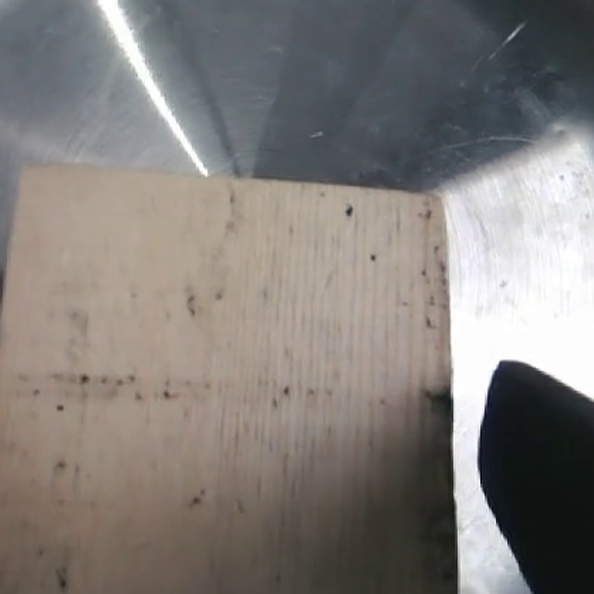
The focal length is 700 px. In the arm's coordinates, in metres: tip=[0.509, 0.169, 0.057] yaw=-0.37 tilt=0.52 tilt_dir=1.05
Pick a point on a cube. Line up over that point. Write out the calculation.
Cube: at (222, 407)
Where the gripper would land: (215, 445)
Offset right in the picture ≈ 0.001 m
Offset up in the picture ≈ 0.007 m
Picture right, in the arm's axes = (cos(yaw), sin(yaw)) = (cos(-0.37), sin(-0.37)) = (0.932, -0.362)
Picture up, in the arm's axes = (-sin(yaw), cos(yaw)) = (0.362, 0.932)
Move = offset right · picture right + offset up · picture up = 0.001 · (0.932, -0.362) + 0.007 · (0.362, 0.932) = (0.003, 0.006) m
Goal = tip + move = (0.509, 0.169) + (0.003, 0.006) = (0.512, 0.175) m
Distance to move = √(0.003² + 0.006²) = 0.007 m
Lined up to begin with (within 0.02 m)? 0.007 < 0.02, so yes
